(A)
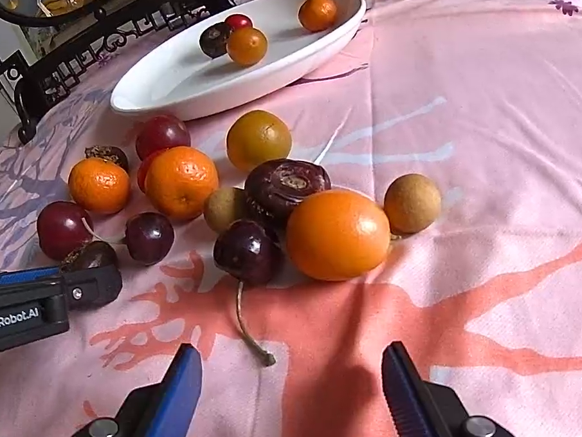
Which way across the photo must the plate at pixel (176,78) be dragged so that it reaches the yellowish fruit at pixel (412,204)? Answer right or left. right
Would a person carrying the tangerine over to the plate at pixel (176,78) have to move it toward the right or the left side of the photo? left
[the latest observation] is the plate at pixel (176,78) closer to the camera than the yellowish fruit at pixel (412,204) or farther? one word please farther
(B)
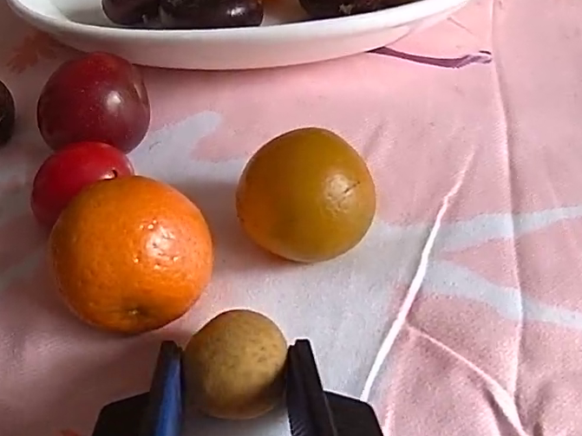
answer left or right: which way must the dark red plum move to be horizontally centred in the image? right
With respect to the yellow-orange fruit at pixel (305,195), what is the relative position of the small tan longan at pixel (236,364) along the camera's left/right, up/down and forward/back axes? left 0.7 inches, then down 1.4 inches, then back 0.9 inches
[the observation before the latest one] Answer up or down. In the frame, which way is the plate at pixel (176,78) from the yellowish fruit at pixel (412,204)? up
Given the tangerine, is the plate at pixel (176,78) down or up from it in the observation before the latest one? up
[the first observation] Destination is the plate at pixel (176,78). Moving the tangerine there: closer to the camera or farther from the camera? farther
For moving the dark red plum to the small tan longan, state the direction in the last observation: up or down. down
